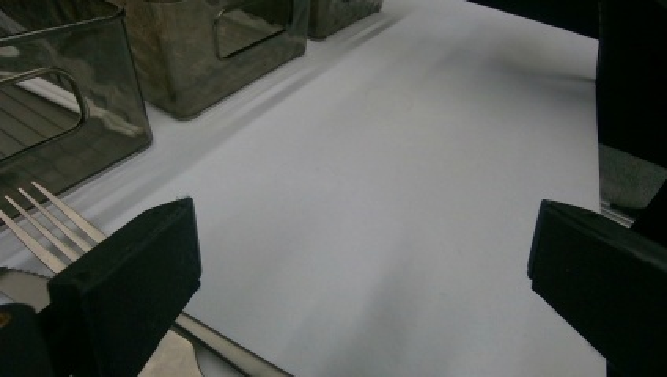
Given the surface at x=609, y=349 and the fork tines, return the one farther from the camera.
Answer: fork tines
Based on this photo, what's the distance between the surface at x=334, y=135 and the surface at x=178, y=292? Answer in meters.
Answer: 0.182
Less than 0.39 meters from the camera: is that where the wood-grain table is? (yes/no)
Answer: No wood-grain table in this image
